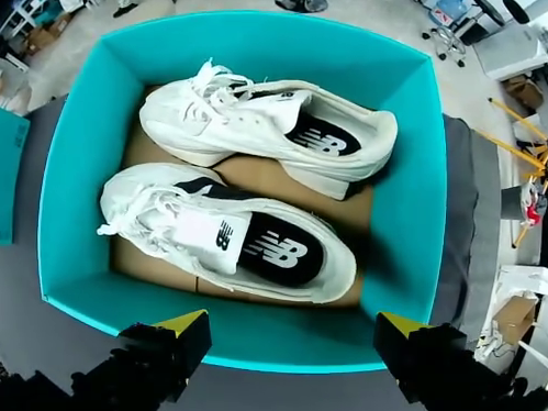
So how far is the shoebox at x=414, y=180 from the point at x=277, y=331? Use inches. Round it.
8 in
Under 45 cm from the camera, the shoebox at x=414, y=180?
Yes
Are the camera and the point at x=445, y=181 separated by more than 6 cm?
Yes
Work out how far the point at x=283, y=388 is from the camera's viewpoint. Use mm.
259 mm
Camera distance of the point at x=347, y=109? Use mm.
206 mm
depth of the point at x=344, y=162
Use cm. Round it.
19 cm
